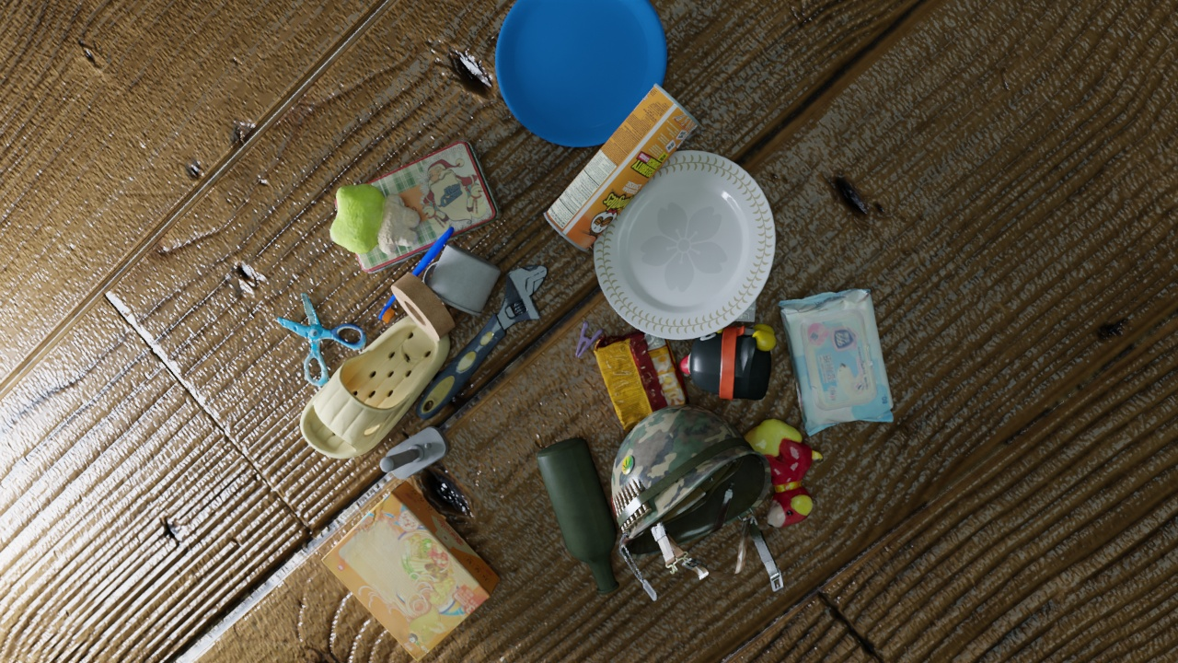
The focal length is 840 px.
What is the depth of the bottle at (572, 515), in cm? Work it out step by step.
Edges: (557, 442), (609, 592)
Actual size parallel to the image plane ≈ 21.4 cm
Apparent size = √((609 - 557)² + (592 - 442)²) = 159 px
Depth = focal length × actual size / apparent size = 840 × 21.4 / 159 = 113.1 cm
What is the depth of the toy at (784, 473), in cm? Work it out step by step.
Edges: (770, 419), (798, 523)
Actual size parallel to the image plane ≈ 14.0 cm
Apparent size = √((798 - 770)² + (523 - 419)²) = 108 px
Depth = focal length × actual size / apparent size = 840 × 14.0 / 108 = 108.9 cm
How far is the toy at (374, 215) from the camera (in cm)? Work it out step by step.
Edges: (333, 220), (420, 220)
Actual size parallel to the image plane ≈ 11.3 cm
Apparent size = 420 - 333 = 87 px
Depth = focal length × actual size / apparent size = 840 × 11.3 / 87 = 109.1 cm
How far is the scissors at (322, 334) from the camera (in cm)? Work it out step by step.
Edges: (302, 293), (357, 350)
Actual size parallel to the image plane ≈ 11.2 cm
Apparent size = √((357 - 302)² + (350 - 293)²) = 79 px
Depth = focal length × actual size / apparent size = 840 × 11.2 / 79 = 119.1 cm
